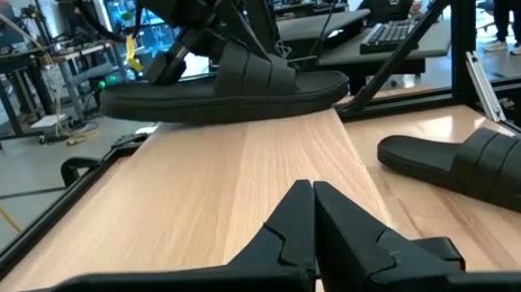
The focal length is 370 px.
Input: Which of the image's two halves, right or left, should you print if you want the dark slide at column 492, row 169 out of the print?
Output: Left.
Input: A card covers exactly one half of the image, left or right. Which half must it be if the dark slide is showing?
Output: Left.
